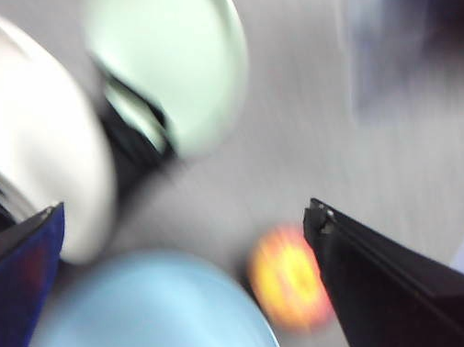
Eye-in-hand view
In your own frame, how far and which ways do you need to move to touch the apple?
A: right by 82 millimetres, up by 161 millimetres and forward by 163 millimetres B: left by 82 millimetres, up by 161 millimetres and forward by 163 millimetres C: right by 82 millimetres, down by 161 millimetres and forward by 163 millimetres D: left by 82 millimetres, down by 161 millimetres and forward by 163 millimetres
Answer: C: right by 82 millimetres, down by 161 millimetres and forward by 163 millimetres
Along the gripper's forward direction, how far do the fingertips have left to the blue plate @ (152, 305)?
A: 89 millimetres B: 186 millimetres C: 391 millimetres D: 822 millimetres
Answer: B: 186 millimetres
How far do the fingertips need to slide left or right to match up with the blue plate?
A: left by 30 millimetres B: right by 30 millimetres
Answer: A: left by 30 millimetres
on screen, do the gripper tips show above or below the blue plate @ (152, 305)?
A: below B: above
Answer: B: above
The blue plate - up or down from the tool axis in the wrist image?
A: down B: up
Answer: A: down
